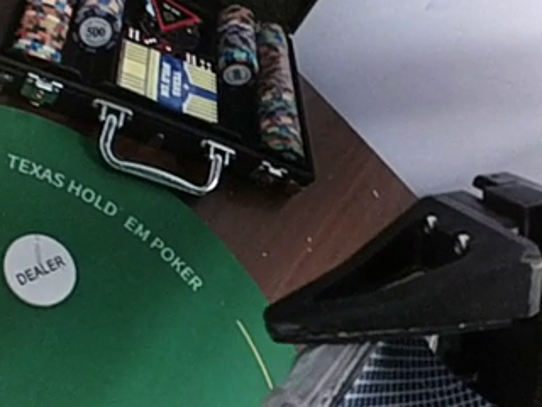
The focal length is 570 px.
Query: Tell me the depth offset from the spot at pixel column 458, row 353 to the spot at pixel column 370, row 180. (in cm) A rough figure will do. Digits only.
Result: 45
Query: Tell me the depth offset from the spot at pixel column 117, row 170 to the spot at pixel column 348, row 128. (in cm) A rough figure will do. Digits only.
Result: 25
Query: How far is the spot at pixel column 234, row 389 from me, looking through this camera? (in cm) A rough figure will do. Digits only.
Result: 38
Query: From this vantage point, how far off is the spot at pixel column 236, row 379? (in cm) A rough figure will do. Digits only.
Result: 38
